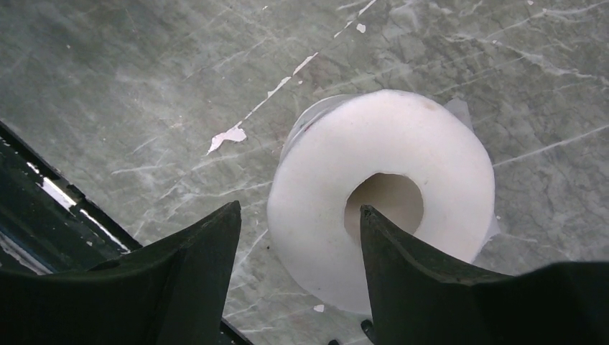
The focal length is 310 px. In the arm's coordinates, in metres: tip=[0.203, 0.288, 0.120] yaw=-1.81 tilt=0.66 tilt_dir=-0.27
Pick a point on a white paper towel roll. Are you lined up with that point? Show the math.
White paper towel roll: pixel (381, 151)
Spot straight below the gripper: (298, 210)
Error right in the picture ≈ 0.038 m
Error up in the picture ≈ 0.029 m
Picture right, in the arm's axes = (cos(yaw), sin(yaw)) = (cos(-1.81), sin(-1.81)) = (-0.237, -0.972)
Picture up, in the arm's axes = (-sin(yaw), cos(yaw)) = (0.972, -0.237)
Move = error right · picture right + error up · picture up = 0.038 · (-0.237, -0.972) + 0.029 · (0.972, -0.237) = (0.019, -0.044) m
Goal = tip + move = (0.203, 0.288) + (0.019, -0.044) = (0.222, 0.244) m
Length of the move = √(0.019² + (-0.044)²) = 0.048 m
Lined up (within 0.02 m)? 0.048 ≥ 0.02, so no
